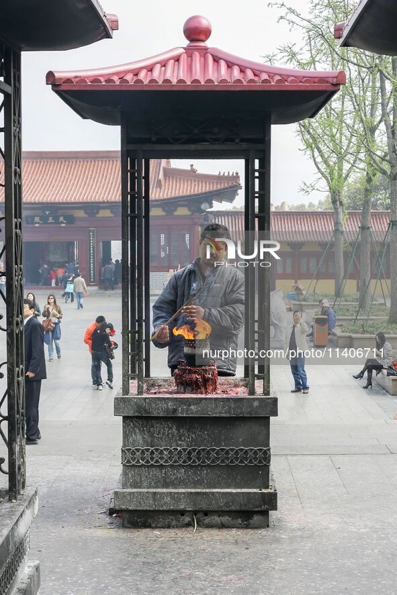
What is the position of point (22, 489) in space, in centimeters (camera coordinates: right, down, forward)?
(-109, 119, 485)

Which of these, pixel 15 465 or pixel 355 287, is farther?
pixel 355 287

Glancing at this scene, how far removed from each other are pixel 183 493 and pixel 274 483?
3.83ft

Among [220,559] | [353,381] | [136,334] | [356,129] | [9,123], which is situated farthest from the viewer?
[356,129]

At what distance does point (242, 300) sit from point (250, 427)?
1.42 m

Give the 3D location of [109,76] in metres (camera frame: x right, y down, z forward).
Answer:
(-0.70, -1.74, 6.17)

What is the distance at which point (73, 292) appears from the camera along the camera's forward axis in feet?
116

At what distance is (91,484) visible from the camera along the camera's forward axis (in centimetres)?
764

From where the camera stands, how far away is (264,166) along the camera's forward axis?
655cm

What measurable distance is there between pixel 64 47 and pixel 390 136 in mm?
15531

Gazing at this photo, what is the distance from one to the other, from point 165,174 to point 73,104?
33.3 m

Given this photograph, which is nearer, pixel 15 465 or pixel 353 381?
pixel 15 465

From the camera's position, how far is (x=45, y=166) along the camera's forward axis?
1693 inches

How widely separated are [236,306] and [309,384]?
740 cm

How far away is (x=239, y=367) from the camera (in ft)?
55.3

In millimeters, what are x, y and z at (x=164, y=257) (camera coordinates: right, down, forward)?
(-1641, -1899, 37656)

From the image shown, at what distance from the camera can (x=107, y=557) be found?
5730mm

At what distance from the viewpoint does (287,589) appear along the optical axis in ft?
16.9

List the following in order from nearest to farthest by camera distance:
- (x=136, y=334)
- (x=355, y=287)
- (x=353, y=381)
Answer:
(x=136, y=334) < (x=353, y=381) < (x=355, y=287)

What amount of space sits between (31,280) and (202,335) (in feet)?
118

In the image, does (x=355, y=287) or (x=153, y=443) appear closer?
(x=153, y=443)

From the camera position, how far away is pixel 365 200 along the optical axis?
81.1 ft

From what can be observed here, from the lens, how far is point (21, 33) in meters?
4.59
